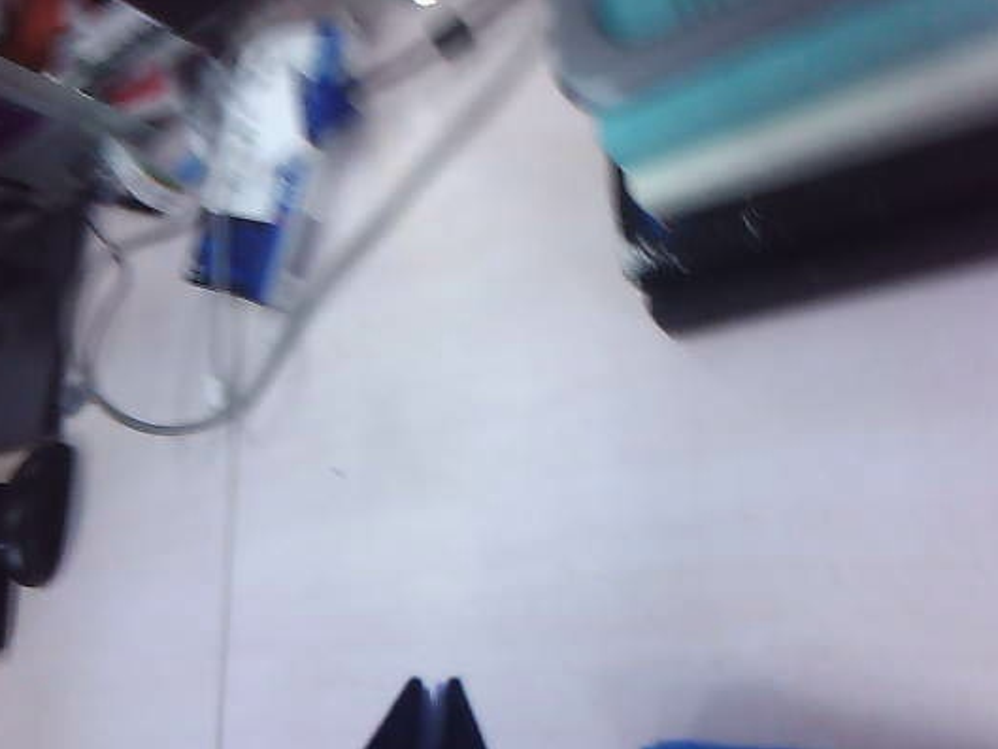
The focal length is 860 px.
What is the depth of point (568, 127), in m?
0.466
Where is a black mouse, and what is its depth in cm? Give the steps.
Position in the image: (34, 504)
Edges: (20, 583), (41, 447)
Apparent size = sqrt((41 - 20)**2 + (583 - 447)**2) = 138 px
Real size ~ 10.4 cm
Distance from the camera = focal length * real size / apparent size = 860 * 10.4 / 138 = 64.8 cm
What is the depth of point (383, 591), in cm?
47.6
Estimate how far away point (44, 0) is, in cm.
67.8
